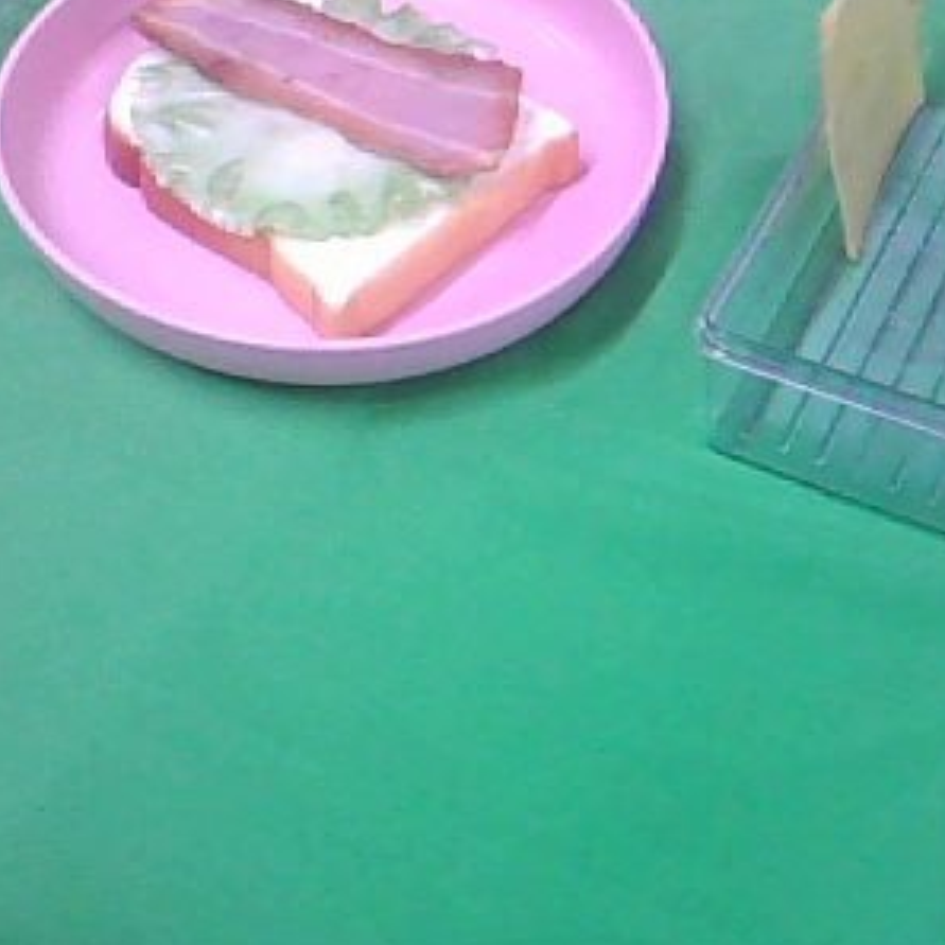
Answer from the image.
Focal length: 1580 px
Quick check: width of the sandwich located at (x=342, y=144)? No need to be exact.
0.14 m
